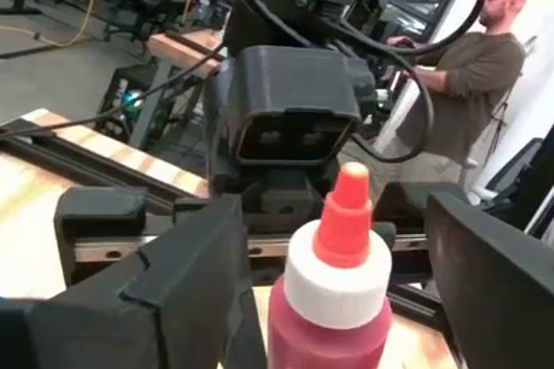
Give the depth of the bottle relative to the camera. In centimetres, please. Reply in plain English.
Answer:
Looking through the camera, the bottle is about 10.6 cm away.
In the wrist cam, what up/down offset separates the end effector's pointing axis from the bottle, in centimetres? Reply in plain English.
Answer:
In the wrist view, the vertical jog that puts the tool tip in line with the bottle is 1.4 cm down.
